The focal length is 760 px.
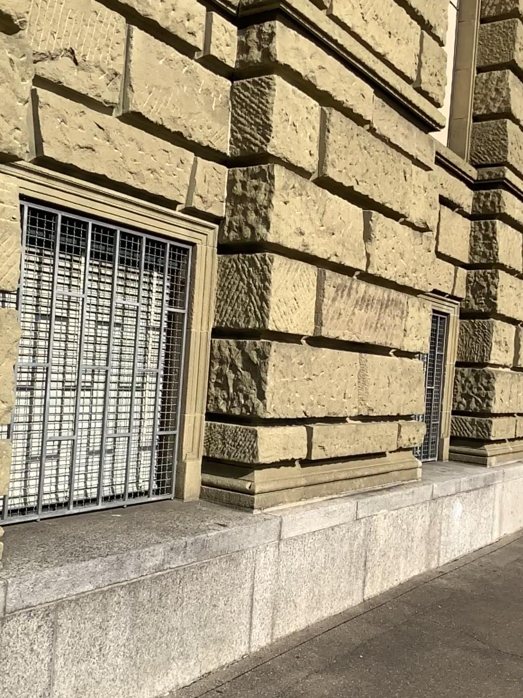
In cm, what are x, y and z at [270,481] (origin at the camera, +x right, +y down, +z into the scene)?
(5, 80, 454)

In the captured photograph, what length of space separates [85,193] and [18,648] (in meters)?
2.09

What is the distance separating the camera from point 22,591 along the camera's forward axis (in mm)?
2843

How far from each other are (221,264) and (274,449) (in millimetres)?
1145

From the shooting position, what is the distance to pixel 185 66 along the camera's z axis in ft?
13.9

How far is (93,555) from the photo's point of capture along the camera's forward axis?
319 cm

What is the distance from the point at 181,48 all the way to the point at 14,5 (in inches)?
50.1

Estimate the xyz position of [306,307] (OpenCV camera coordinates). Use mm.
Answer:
(276, -258, 4694)

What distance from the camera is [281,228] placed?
461 centimetres

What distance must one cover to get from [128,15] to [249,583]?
3.01m

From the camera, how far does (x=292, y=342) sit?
4628mm

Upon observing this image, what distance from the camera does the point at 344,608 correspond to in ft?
15.8

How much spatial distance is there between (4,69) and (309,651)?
10.6ft

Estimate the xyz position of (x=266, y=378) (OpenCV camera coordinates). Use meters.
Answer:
(0.03, 0.17, 4.50)

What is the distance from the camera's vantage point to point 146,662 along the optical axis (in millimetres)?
3413

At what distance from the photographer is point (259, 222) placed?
4569mm

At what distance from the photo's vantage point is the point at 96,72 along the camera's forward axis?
3.69 meters
